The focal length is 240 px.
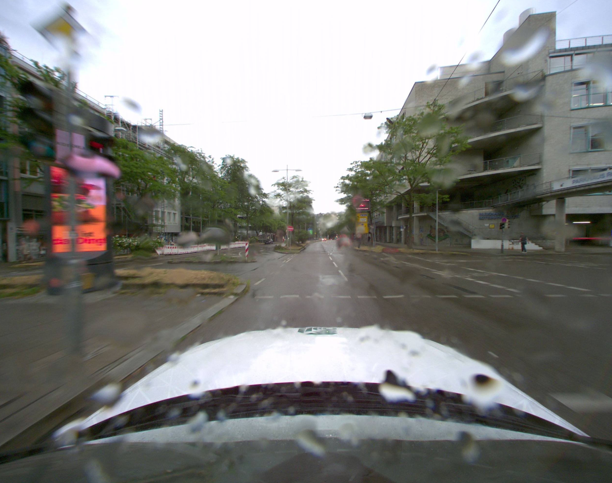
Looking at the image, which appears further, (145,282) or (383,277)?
(383,277)

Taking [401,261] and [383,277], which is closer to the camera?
[383,277]

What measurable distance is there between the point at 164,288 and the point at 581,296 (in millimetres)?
11073

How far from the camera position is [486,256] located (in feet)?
57.3

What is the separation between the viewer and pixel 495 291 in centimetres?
641

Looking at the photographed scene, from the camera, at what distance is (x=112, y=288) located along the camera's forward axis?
7.25 m

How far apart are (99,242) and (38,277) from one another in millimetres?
3352

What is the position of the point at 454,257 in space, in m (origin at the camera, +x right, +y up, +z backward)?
(11.34, -1.20, -17.68)

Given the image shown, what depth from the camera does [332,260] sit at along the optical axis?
17.1 m

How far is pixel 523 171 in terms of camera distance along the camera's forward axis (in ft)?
82.8

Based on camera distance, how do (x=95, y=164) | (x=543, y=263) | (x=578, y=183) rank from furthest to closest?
(x=578, y=183)
(x=543, y=263)
(x=95, y=164)

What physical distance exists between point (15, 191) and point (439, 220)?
4254 centimetres

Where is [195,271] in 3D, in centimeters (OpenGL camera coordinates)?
(-458, -123, -1003)

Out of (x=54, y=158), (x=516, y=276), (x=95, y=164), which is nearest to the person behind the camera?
(x=54, y=158)

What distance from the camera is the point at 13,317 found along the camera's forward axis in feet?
16.1

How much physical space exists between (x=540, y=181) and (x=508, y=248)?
7644mm

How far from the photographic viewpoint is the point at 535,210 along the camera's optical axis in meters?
24.6

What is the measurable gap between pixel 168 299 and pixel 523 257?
69.2 ft

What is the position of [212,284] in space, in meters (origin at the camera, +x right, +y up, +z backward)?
(-2.69, -1.21, -6.97)

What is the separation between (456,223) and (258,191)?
44.8 meters

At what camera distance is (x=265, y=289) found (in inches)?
289

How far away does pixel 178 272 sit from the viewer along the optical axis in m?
8.79
